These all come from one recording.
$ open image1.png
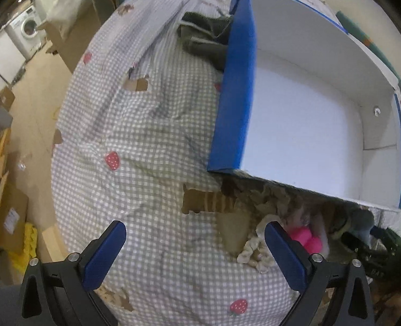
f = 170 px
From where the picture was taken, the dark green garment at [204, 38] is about 0.241 meters away.
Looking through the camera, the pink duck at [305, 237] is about 0.154 meters away.
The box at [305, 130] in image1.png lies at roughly 0.217 meters from the camera.
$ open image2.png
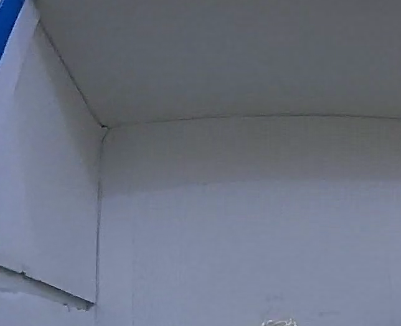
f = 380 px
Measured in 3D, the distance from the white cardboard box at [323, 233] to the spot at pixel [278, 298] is 0.042 meters.
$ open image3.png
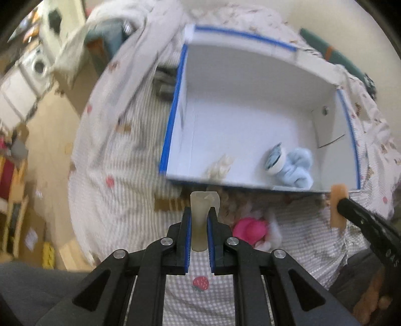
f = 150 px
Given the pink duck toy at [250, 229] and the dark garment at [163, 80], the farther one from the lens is the dark garment.
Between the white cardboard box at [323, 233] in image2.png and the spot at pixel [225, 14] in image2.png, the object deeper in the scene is the white cardboard box at [323, 233] in image2.png.
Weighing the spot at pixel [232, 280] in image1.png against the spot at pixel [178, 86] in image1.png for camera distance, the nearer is the spot at pixel [232, 280] in image1.png.
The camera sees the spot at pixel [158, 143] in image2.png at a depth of 0.226 meters.
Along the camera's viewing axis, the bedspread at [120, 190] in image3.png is 0.248 meters out.
